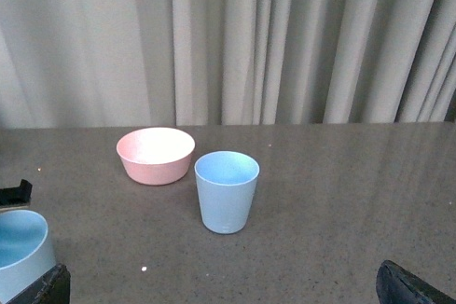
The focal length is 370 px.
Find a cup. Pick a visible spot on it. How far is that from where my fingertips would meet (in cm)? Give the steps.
Where the fingertips would meet: at (220, 272), depth ≈ 10.0 cm
Cup: at (227, 174), depth ≈ 48.4 cm
Ahead = object depth - fingertip depth = 48.4 - 10.0 = 38.4 cm
Right of the fingertips ≈ 3.8 cm
Down from the fingertips ≈ -4.1 cm
Straight-line distance = sqrt(ahead^2 + right^2 + down^2) = sqrt(38.4^2 + 3.8^2 + (-4.1)^2) = 38.8 cm
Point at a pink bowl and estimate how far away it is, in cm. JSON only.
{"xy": [155, 154], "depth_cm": 63.0}
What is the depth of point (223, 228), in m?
0.463
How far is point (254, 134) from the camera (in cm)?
71.3
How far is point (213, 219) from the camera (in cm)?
45.8
